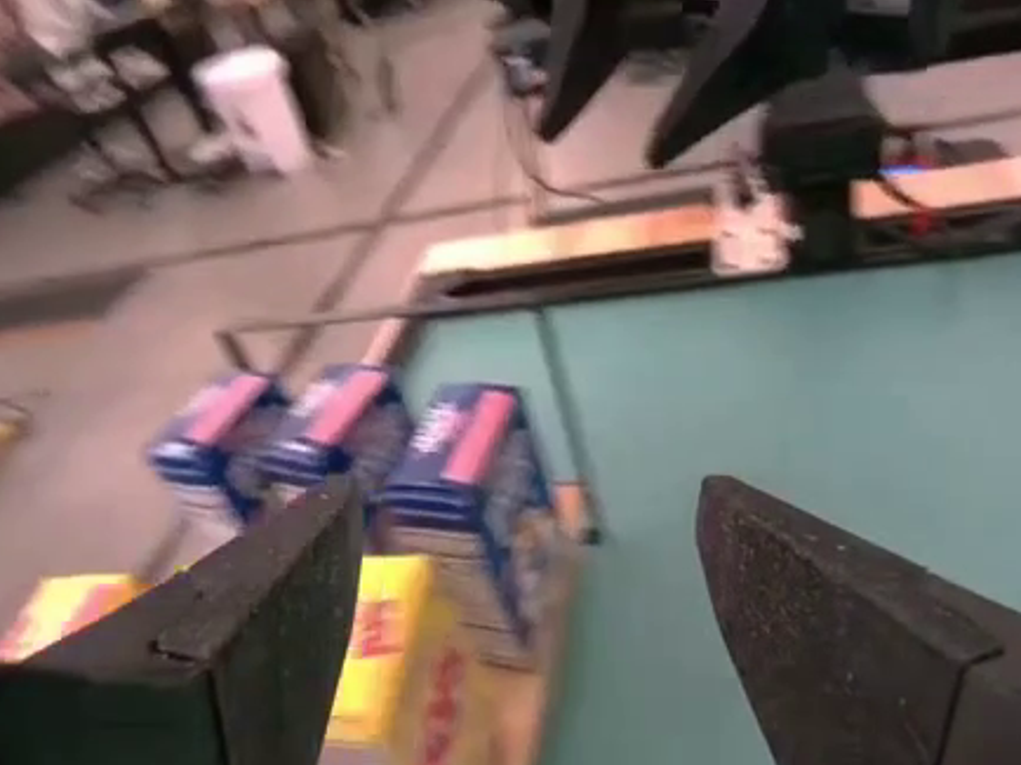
Input: Longest visible extent of the white waste bin?
1. 0.37 m 2. 0.67 m
Output: 2
Input: What's the white waste bin's width?
1. 0.24 m 2. 0.40 m
Output: 2
Input: ok so the blue cereal box at [469, 504] and the white waste bin, which one is further away from the camera in this shot
1. the blue cereal box 2. the white waste bin
Output: 2
